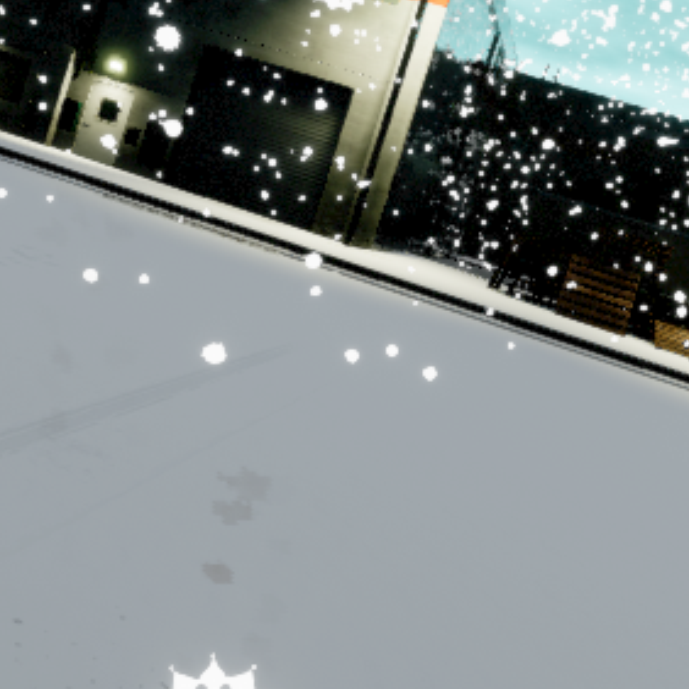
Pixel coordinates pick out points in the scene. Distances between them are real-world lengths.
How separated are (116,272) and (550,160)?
37.2 m

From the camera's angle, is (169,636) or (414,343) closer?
(169,636)

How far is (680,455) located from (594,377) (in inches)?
166

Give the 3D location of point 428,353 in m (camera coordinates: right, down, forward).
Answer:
(1.15, 0.06, 10.23)

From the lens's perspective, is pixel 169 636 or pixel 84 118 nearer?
pixel 169 636

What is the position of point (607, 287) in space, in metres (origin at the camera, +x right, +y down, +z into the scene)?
(7.21, -1.61, 20.54)

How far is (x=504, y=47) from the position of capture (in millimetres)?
33708

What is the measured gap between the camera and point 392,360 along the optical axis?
8.99 m

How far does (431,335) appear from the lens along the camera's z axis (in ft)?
38.5

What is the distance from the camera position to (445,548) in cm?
430

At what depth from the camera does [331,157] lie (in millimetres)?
23210

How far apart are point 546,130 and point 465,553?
41.6 metres

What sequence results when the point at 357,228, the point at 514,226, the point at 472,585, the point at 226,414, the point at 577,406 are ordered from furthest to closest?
the point at 514,226
the point at 357,228
the point at 577,406
the point at 226,414
the point at 472,585

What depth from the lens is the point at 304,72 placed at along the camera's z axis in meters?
23.2

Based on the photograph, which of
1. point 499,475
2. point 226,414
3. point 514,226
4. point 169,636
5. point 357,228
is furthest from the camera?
point 514,226

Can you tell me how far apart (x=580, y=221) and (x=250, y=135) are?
12274 mm

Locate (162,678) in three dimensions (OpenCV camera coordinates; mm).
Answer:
(-549, 1029, 2725)

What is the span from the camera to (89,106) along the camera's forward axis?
995 inches

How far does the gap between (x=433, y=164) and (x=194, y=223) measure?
13.9 meters

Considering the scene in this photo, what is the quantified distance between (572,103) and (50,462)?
4242cm

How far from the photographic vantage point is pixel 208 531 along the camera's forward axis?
12.4 ft

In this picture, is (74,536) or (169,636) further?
(74,536)

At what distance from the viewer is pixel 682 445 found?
29.9ft
